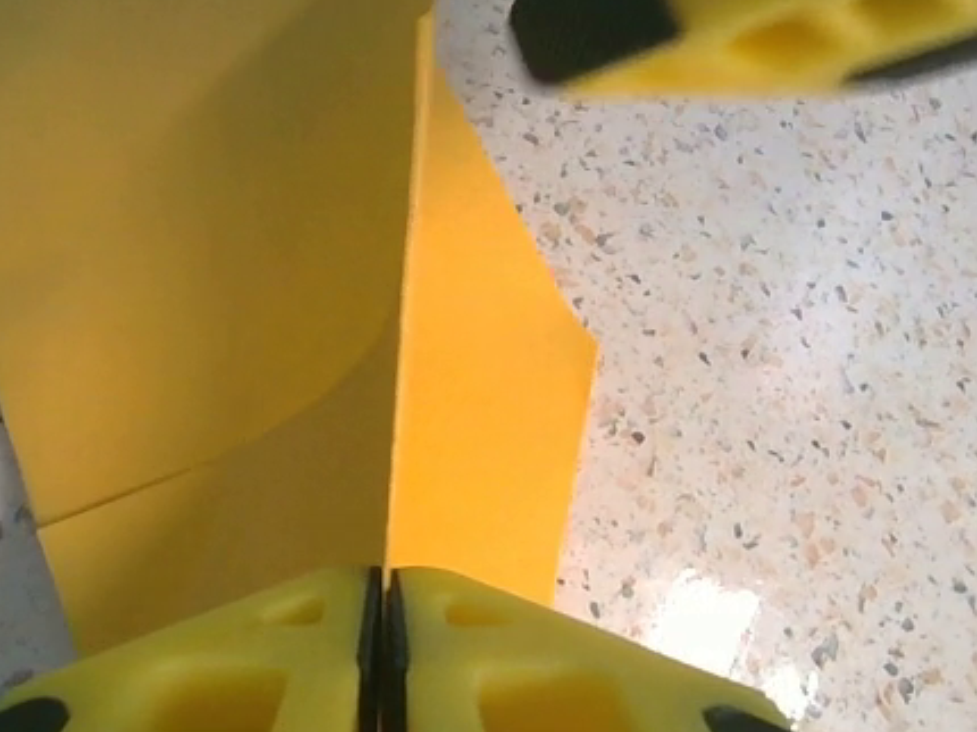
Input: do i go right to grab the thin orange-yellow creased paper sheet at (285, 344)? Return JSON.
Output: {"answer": false}
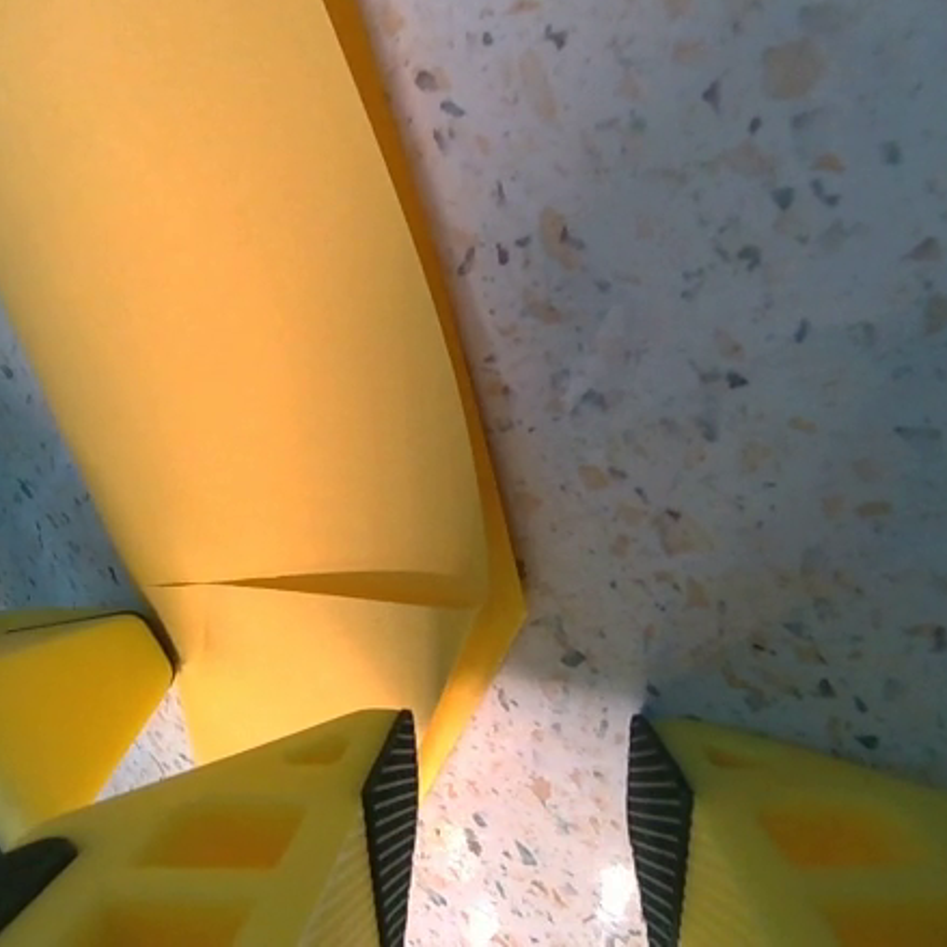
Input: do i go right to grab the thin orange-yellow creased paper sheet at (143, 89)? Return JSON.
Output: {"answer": false}
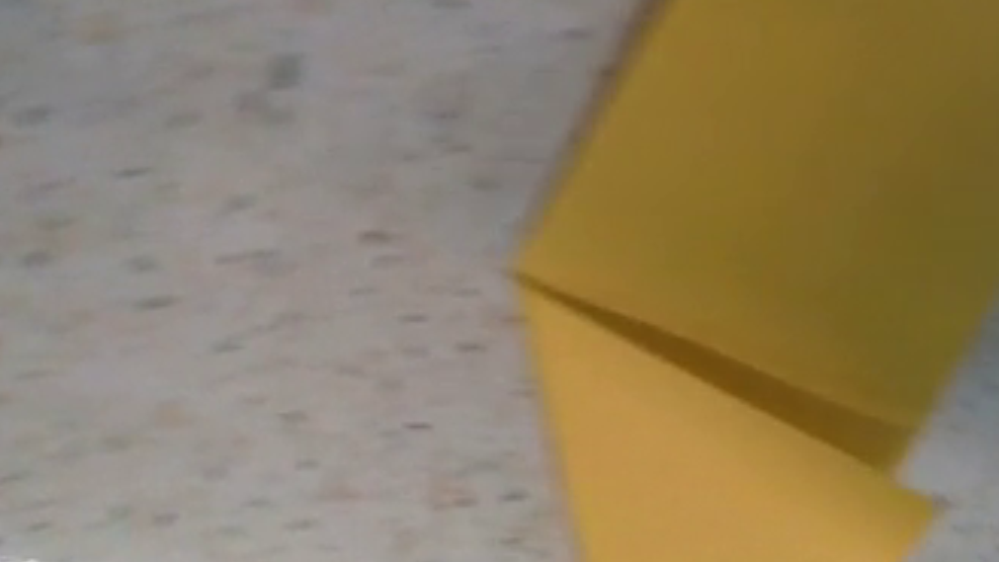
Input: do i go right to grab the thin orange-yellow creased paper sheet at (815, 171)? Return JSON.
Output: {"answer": true}
